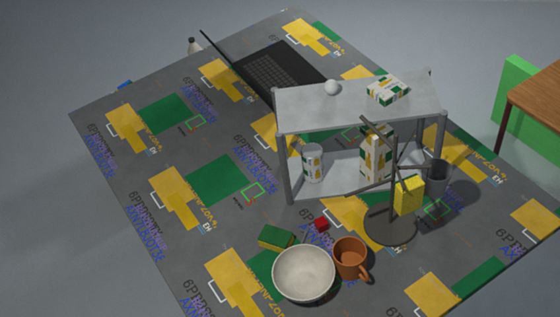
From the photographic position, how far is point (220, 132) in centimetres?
190.8

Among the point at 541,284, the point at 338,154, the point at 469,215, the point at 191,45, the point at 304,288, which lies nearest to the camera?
the point at 304,288

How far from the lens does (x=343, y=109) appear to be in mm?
1478

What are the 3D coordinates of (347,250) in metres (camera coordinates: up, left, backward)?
(-0.257, -0.189, -1.536)

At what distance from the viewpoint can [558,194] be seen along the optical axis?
2541 millimetres

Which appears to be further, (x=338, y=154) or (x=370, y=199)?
(x=338, y=154)

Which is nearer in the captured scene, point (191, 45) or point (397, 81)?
point (397, 81)

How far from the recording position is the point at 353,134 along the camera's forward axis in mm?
1832

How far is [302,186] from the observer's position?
1700 mm

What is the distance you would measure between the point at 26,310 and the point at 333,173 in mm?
1625

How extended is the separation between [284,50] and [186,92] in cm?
41.5

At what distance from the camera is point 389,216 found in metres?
1.553

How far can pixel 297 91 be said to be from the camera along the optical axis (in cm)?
154.5

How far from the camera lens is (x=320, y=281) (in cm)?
148.8

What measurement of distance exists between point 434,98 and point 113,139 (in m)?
1.116

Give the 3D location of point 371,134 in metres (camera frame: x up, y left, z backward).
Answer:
(0.067, -0.255, -1.534)

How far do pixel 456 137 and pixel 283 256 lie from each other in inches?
27.92
